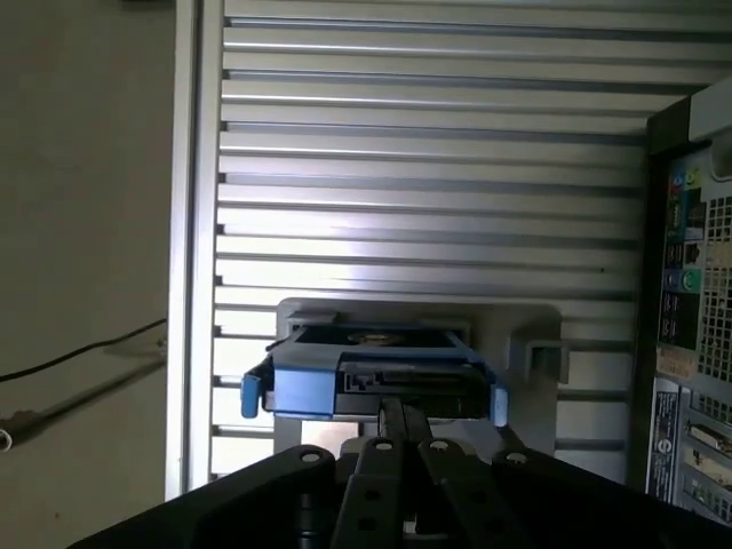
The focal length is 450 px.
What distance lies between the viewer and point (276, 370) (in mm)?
189

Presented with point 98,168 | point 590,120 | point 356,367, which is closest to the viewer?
point 356,367

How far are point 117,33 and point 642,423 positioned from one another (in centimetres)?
138.4

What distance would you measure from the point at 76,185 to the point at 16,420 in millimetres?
870

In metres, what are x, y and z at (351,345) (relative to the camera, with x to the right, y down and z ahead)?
(-0.009, 0.038, 0.246)

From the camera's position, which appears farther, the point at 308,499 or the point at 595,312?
the point at 595,312

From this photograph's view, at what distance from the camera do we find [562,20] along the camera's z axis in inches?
13.24

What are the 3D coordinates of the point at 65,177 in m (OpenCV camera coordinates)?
(-0.777, -0.255, 1.138)

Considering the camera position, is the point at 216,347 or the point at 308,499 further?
the point at 216,347

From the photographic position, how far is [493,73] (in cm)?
33.9

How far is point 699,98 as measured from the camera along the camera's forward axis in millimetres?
273

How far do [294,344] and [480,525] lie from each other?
0.553 feet

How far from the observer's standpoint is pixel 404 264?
0.345 metres

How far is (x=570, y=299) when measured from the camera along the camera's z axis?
1.123 ft

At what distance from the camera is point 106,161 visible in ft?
3.733

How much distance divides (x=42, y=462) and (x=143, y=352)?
39.8 centimetres

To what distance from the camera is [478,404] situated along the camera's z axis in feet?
0.627

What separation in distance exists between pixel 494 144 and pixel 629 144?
0.336 feet

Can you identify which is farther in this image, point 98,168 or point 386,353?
point 98,168

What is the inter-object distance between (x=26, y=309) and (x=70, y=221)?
0.839 feet

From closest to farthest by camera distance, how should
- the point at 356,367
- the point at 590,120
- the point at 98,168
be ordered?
the point at 356,367 < the point at 590,120 < the point at 98,168

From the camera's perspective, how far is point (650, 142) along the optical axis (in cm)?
31.9

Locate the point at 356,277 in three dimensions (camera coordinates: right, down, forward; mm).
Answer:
(-9, 0, 346)
